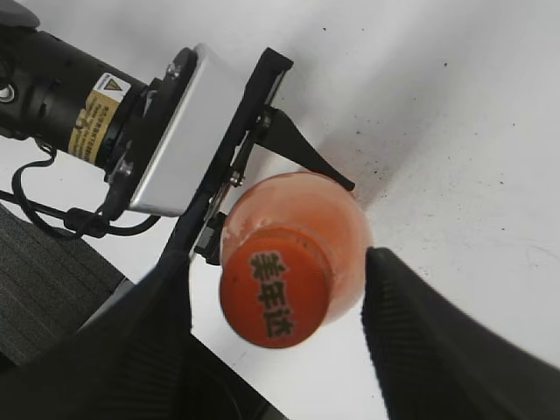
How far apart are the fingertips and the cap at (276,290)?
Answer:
0.4in
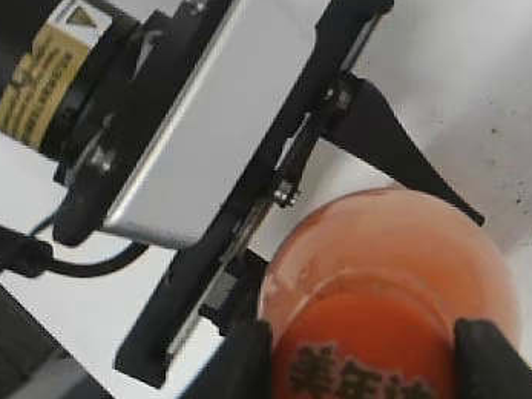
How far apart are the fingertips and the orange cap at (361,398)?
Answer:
0.3in
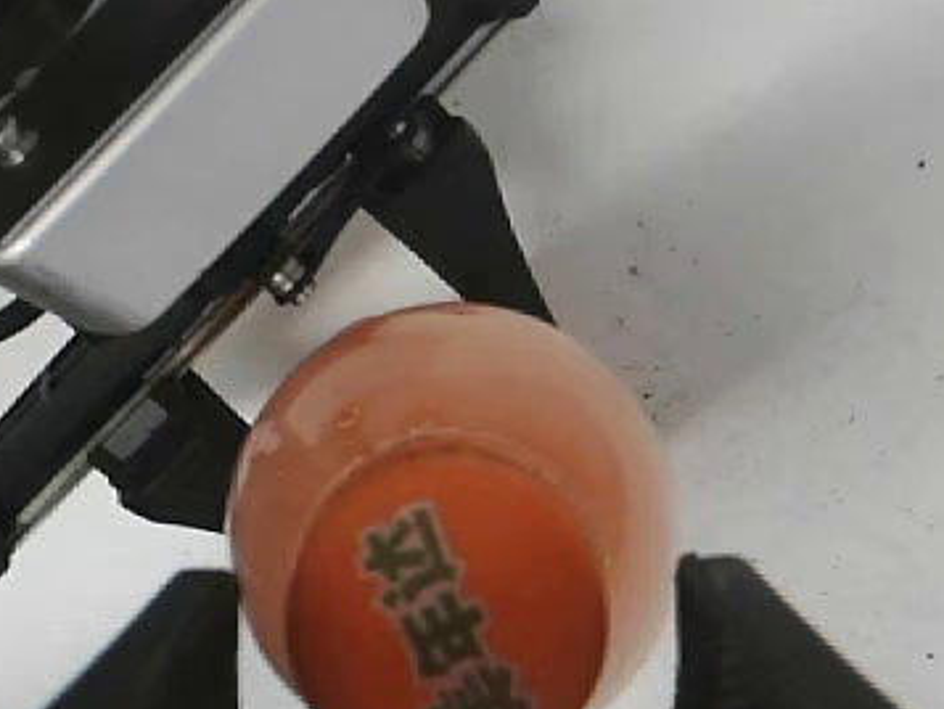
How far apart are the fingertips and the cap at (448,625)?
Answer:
0.3in
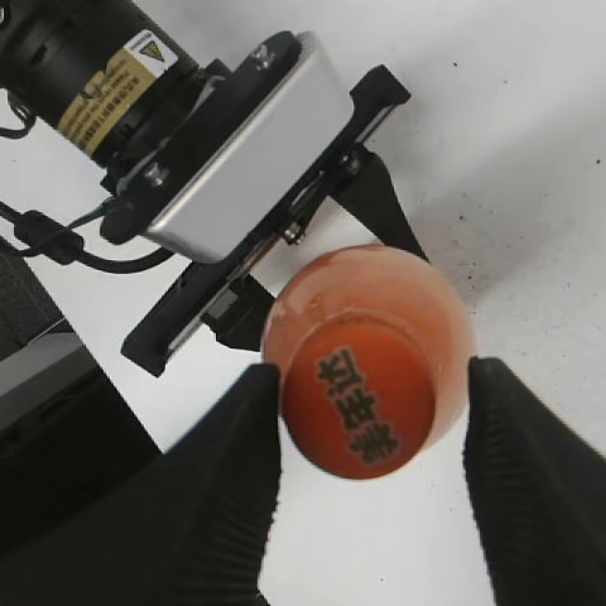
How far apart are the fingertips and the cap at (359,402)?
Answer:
0.3in
